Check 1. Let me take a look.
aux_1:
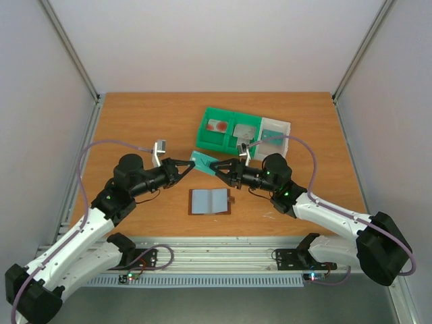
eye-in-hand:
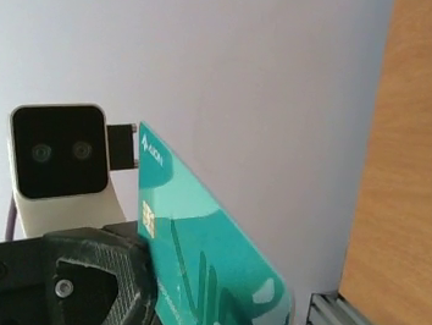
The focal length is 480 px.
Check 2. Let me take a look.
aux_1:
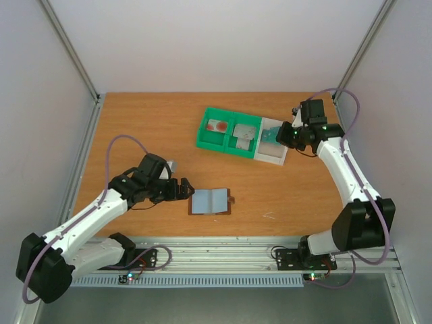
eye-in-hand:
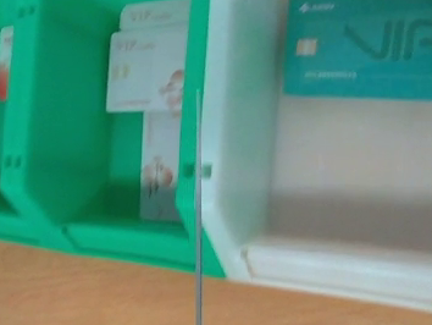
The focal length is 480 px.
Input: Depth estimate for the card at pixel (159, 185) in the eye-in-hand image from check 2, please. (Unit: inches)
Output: About 12.5 in
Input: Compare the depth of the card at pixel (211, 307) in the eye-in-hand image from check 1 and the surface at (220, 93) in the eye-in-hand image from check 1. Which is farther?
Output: The surface at (220, 93) in the eye-in-hand image from check 1
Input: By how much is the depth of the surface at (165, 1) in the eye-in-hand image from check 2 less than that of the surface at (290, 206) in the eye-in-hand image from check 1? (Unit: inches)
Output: 15.4 in
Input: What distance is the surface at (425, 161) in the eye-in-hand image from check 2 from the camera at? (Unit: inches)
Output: About 10.0 in
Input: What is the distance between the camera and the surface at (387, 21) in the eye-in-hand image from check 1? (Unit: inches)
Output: About 27.3 in
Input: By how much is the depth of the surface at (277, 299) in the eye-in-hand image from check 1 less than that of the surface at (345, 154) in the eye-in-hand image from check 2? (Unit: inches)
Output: 8.0 in
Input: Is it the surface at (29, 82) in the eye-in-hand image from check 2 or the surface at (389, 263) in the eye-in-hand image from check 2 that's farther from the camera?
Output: The surface at (29, 82) in the eye-in-hand image from check 2
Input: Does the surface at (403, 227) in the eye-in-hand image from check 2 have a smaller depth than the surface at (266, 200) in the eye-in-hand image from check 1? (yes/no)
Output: Yes
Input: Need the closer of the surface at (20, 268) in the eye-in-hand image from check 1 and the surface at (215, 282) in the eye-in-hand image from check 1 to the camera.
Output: The surface at (215, 282) in the eye-in-hand image from check 1
